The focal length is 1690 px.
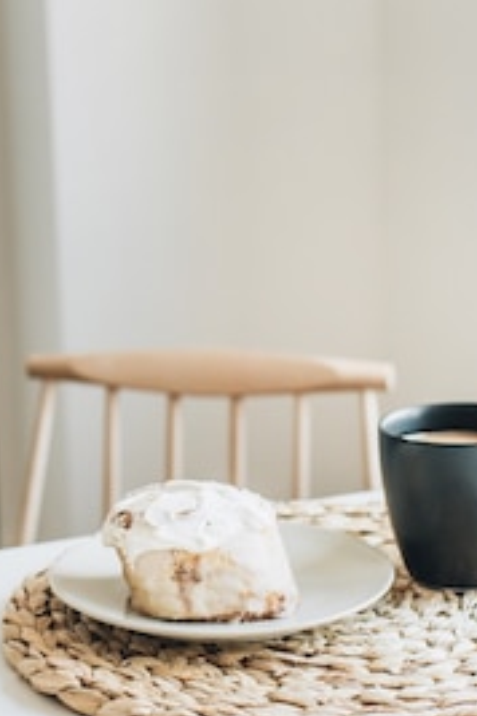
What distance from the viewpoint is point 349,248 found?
2.52 meters

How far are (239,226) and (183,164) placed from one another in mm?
129

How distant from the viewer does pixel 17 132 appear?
7.93 ft

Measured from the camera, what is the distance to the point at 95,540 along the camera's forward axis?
3.68ft

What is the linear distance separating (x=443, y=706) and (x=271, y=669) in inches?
4.1

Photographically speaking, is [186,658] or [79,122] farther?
[79,122]

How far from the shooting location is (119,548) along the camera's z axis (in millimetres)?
981

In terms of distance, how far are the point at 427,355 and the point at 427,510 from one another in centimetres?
146

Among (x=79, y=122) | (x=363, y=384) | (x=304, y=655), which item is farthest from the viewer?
(x=79, y=122)

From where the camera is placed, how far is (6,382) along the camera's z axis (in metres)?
2.49

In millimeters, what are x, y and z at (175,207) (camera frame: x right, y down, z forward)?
(-90, -214, 2400)

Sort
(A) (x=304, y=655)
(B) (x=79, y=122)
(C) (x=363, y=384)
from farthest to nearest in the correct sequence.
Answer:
(B) (x=79, y=122)
(C) (x=363, y=384)
(A) (x=304, y=655)

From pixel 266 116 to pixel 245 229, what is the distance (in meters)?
0.17

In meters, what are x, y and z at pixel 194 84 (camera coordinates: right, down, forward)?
(-0.06, -0.39, 2.38)

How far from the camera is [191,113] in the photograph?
239 cm

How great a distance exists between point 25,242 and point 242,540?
60.0 inches

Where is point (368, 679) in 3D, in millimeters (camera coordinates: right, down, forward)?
(69, 172, 911)

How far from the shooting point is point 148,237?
239 cm

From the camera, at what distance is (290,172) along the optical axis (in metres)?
2.46

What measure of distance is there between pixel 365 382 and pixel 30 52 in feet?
3.10

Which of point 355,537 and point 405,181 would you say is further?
point 405,181

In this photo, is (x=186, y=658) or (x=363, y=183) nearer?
(x=186, y=658)

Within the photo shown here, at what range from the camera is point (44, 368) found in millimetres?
1684
